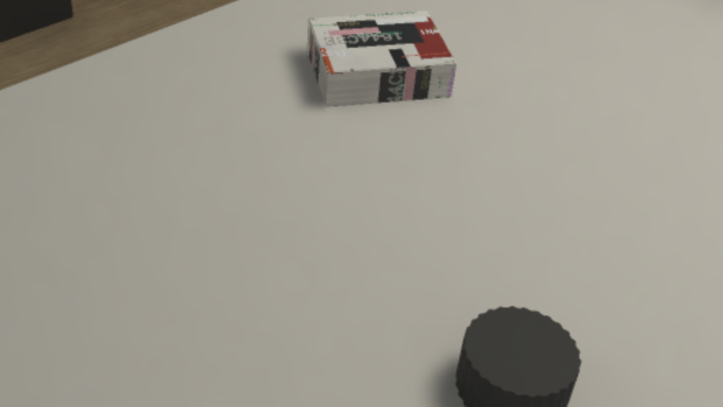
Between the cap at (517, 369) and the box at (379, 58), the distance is 10.4 in.
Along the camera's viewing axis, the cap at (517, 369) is 17.4 in out.
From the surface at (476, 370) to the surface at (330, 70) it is 9.9 in.
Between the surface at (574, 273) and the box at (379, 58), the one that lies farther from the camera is the box at (379, 58).
